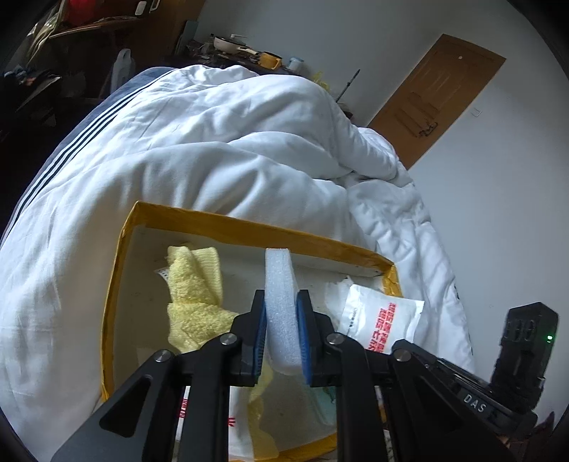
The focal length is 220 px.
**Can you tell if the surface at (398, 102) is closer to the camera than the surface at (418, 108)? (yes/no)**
no

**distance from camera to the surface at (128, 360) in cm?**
I'd estimate 10.0 cm.

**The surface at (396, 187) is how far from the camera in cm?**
76.8 cm.

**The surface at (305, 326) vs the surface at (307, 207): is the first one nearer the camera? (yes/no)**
yes

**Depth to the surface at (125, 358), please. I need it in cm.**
I'd say 9.9 cm.

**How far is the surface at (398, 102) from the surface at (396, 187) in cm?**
About 213.5 cm, straight-line.

